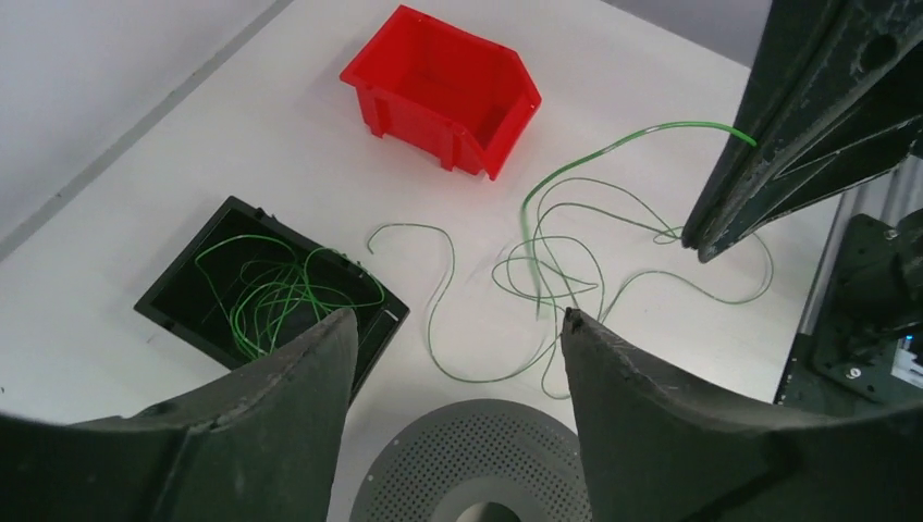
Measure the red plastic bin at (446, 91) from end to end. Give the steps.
True size ≈ 18.8 cm
Edge pixels: (359, 52), (522, 130)
Size in pixels = √((522 - 359)² + (130 - 52)²) = 181 px
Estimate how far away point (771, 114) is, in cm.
15.7
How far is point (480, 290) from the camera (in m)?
0.468
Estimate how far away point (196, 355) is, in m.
0.433
